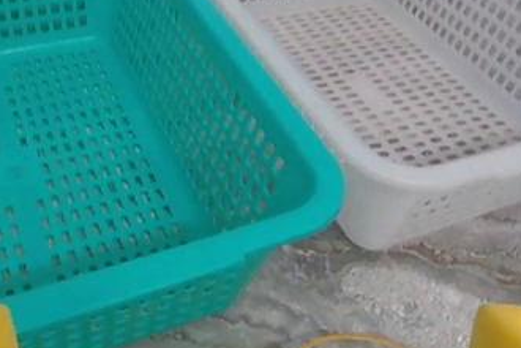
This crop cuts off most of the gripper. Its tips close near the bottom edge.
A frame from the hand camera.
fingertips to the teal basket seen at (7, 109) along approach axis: 330 mm
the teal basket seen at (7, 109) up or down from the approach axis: down
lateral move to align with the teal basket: left: 168 mm
